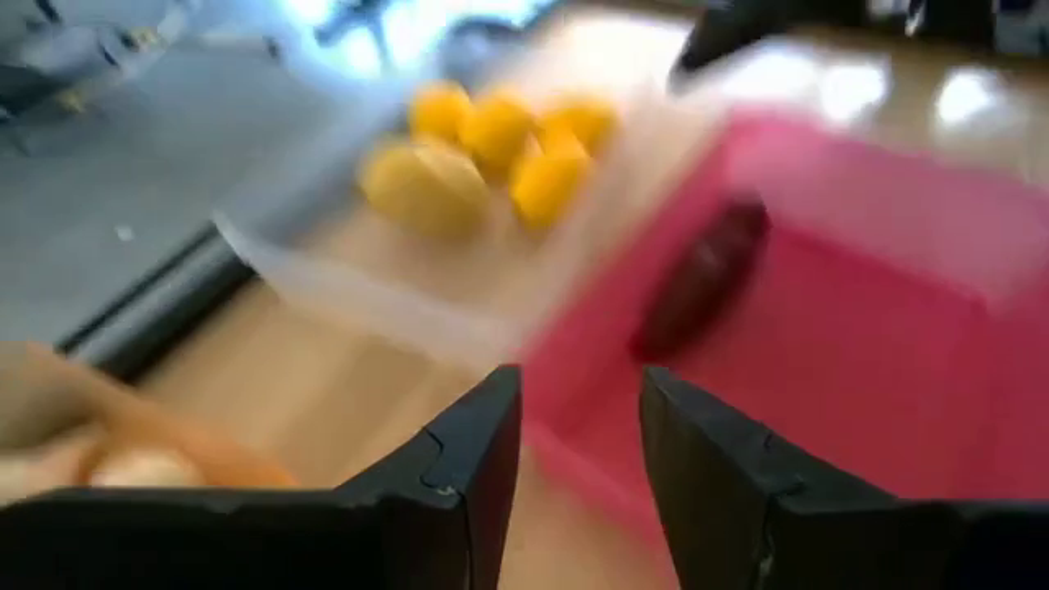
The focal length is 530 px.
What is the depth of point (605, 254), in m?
0.348
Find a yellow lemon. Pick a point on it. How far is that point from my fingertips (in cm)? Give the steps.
Where the fingertips would meet: pixel (578, 393), depth ≈ 11.0 cm
Yellow lemon: pixel (443, 105), depth ≈ 39.4 cm
Forward = object depth - fingertip depth = 39.4 - 11.0 = 28.4 cm
Right of the fingertips ≈ -7.4 cm
Down from the fingertips ≈ -16.4 cm
Total distance = √(forward² + right² + down²) = √(28.4² + (-7.4)² + (-16.4)²) = 33.6 cm
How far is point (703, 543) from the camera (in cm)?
7.4
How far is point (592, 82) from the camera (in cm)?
48.3
